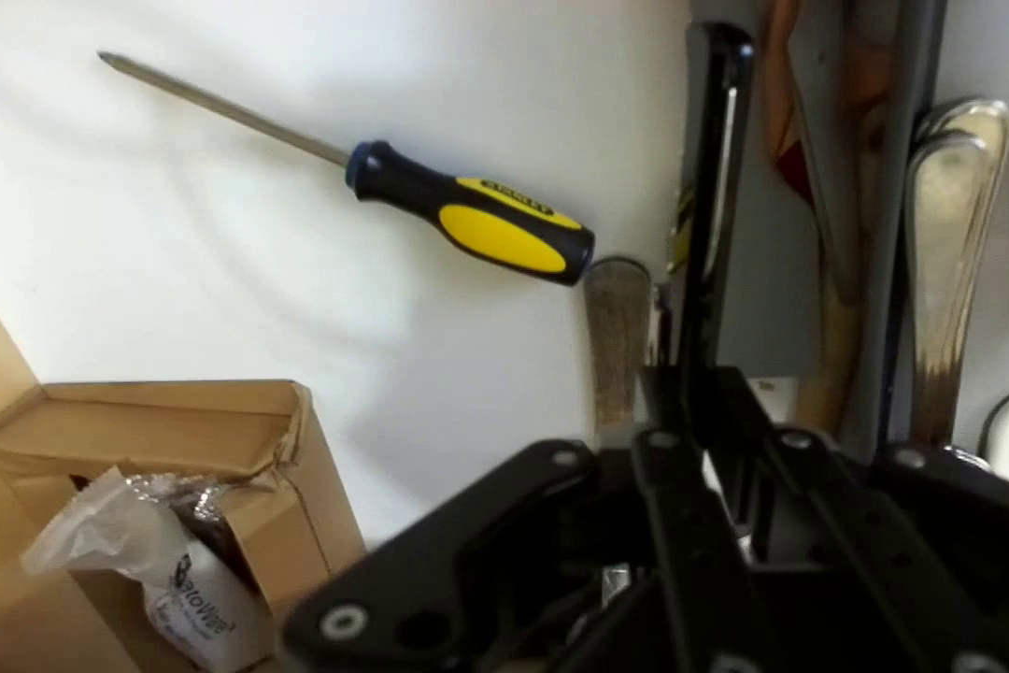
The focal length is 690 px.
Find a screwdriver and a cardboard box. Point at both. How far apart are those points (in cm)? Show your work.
Screwdriver: pixel (492, 221), depth ≈ 25.0 cm
Cardboard box: pixel (231, 431), depth ≈ 32.9 cm
Offset in the image plane ≈ 15.9 cm
Depth offset = 32.9 - 25.0 = 7.9 cm
Total distance = √(offset in the image plane² + depth offset²) = √(15.9² + 7.9²) = 17.8 cm
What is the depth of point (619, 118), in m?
0.241
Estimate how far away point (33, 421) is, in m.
0.331
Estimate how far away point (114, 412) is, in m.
0.339
